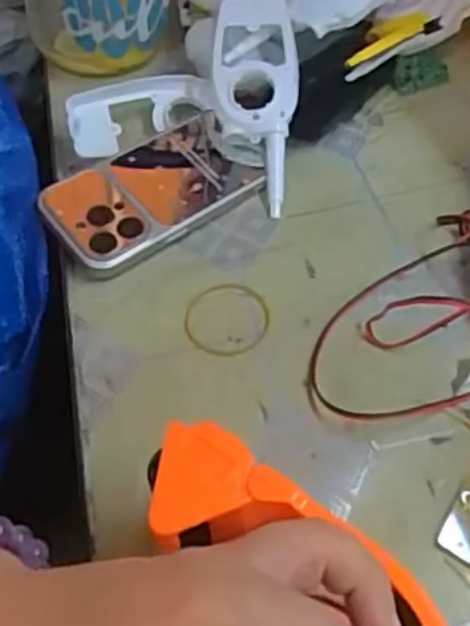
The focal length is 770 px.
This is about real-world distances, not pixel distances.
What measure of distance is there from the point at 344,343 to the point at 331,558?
0.23 meters

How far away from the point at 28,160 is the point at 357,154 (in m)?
0.22

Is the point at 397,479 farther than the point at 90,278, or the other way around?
the point at 90,278

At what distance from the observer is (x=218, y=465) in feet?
1.00

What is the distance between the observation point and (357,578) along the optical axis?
0.21 meters

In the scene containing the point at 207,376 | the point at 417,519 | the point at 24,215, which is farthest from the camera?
the point at 24,215

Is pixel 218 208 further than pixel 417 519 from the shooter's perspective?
Yes

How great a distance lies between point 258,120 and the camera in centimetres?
49.4

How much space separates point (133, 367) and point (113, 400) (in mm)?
21

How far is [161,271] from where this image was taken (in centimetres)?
46.3

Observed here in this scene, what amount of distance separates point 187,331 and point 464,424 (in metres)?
0.15

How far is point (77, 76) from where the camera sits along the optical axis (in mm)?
596

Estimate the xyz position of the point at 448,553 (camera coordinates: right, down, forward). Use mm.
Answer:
(93, 102, 352)

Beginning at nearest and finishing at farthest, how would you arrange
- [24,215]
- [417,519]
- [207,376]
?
1. [417,519]
2. [207,376]
3. [24,215]

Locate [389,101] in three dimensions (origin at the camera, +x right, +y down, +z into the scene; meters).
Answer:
(0.113, -0.153, 0.544)

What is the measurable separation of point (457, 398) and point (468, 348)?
0.097 ft

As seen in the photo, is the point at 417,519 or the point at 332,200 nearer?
the point at 417,519

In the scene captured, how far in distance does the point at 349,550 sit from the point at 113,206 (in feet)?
1.01

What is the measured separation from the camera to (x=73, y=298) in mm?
452

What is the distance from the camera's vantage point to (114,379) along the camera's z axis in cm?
42.1

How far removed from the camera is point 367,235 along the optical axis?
0.47 metres

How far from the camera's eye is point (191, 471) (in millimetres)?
307

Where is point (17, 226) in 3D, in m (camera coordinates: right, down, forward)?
(-0.134, -0.054, 0.479)
